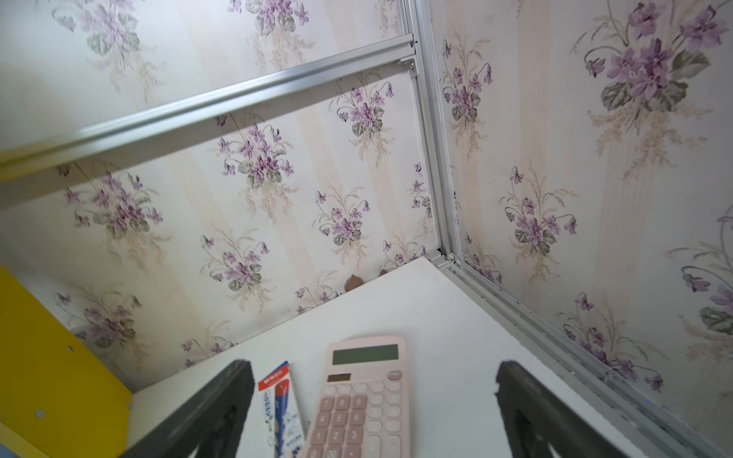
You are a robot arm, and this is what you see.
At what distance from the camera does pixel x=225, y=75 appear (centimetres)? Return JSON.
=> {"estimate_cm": 40.1}
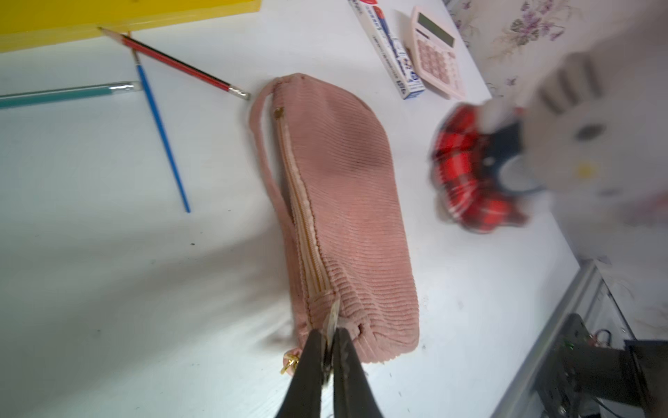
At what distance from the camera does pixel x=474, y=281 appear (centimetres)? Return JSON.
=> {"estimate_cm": 32.5}
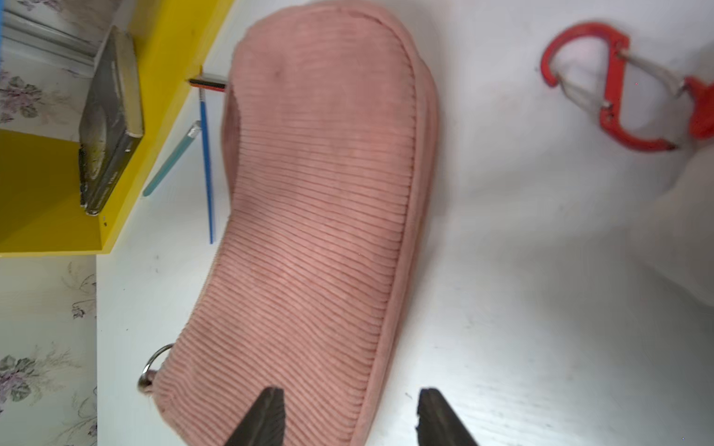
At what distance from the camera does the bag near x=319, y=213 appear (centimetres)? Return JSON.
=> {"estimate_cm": 15.7}
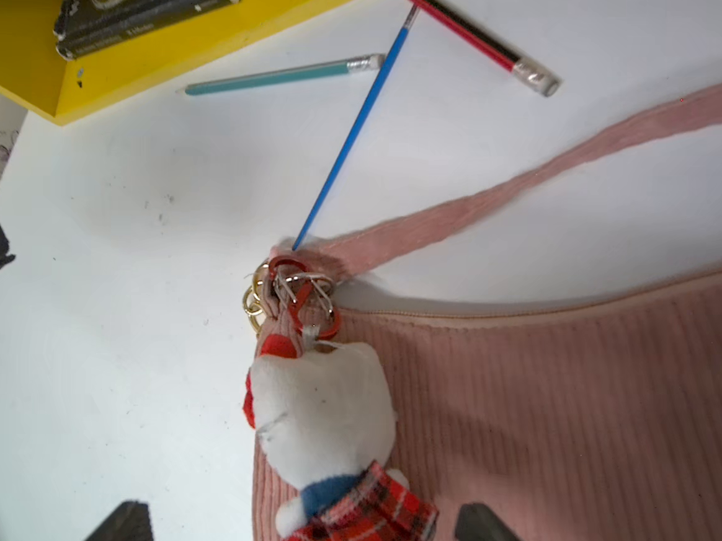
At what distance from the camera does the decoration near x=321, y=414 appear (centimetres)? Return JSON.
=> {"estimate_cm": 14.2}
